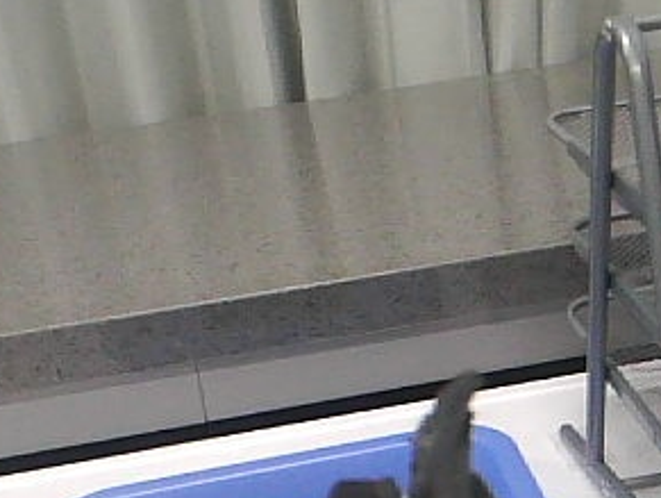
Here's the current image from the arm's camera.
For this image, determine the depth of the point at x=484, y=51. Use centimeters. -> 122.5cm
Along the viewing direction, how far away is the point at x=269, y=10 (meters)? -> 1.177m
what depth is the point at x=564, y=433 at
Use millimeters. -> 660mm
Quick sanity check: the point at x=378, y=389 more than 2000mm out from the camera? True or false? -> false
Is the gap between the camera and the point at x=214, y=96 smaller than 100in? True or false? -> true
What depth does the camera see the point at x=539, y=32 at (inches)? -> 47.9in
